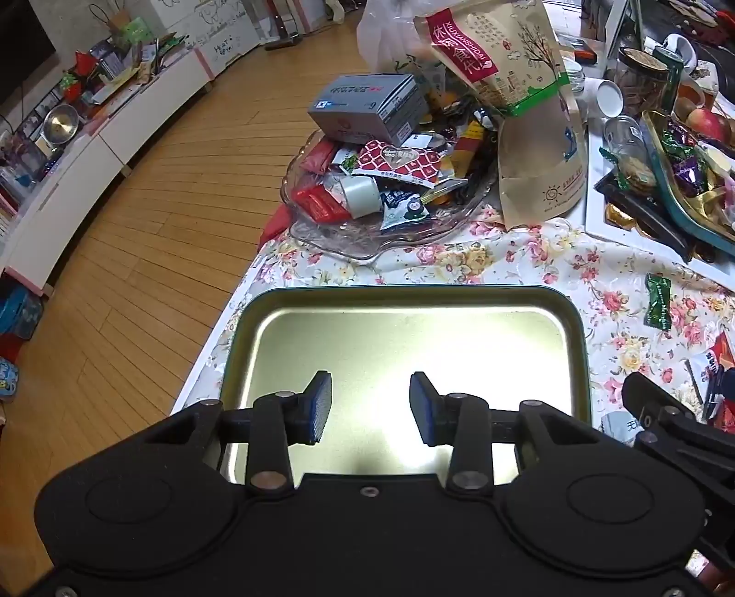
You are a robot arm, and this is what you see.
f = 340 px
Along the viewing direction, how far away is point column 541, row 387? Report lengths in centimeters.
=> ~24.9 centimeters
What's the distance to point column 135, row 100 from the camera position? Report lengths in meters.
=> ~1.140 meters
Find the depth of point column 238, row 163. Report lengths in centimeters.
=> ~102.8 centimeters
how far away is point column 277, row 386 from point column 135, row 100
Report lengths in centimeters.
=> ~169.1 centimeters
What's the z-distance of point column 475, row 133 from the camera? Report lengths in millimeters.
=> ~372 millimeters
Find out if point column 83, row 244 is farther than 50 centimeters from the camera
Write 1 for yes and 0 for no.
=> 1
